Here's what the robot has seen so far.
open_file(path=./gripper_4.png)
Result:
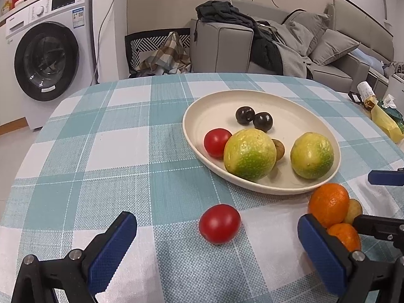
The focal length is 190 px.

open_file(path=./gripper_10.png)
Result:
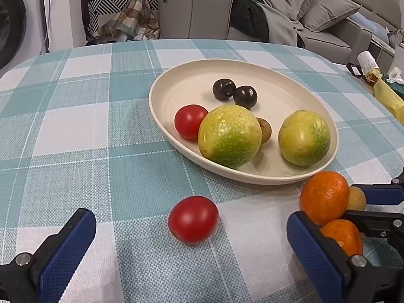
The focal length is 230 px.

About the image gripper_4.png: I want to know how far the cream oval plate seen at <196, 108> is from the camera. Around 245 mm.
